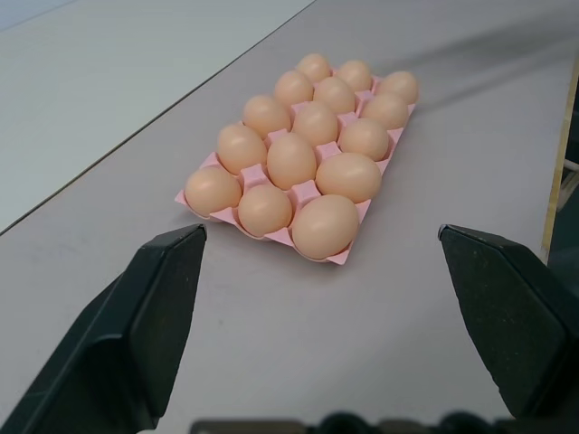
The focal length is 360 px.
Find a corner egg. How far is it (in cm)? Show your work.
Position in the image: (350, 175)
Edge pixels: (319, 167), (380, 184)
Size in pixels = sqrt((380 - 319)^2 + (184 - 167)^2) = 63 px
Real size: about 4.5 cm
Distance from the camera = focal length * real size / size in pixels = 360 * 4.5 / 63 = 25.7 cm
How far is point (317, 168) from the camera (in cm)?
27.3
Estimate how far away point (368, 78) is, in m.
0.349
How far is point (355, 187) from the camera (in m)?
0.248
